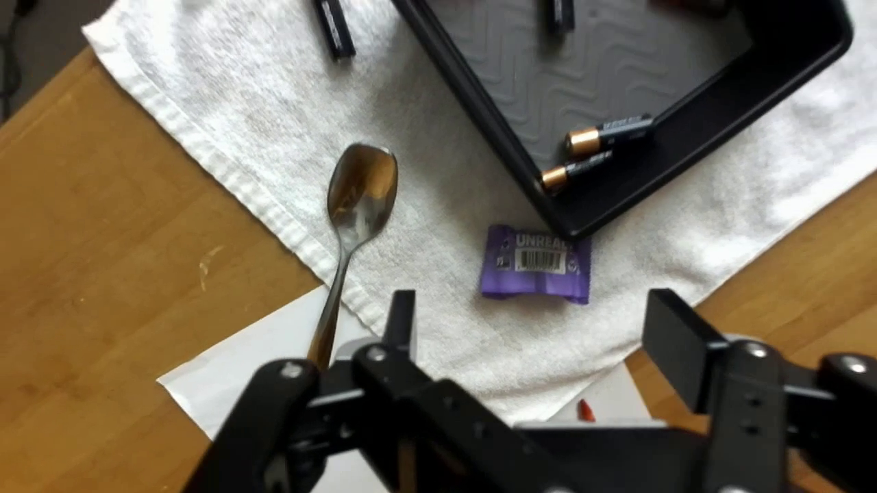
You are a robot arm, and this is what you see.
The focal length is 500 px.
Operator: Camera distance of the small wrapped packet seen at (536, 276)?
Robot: 317 millimeters
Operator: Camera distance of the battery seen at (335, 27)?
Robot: 263 millimeters
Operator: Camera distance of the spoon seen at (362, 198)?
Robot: 290 millimeters
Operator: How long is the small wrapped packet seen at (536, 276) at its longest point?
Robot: 69 millimeters
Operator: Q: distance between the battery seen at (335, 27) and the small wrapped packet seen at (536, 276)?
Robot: 185 millimeters
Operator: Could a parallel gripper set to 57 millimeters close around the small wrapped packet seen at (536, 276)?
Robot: yes
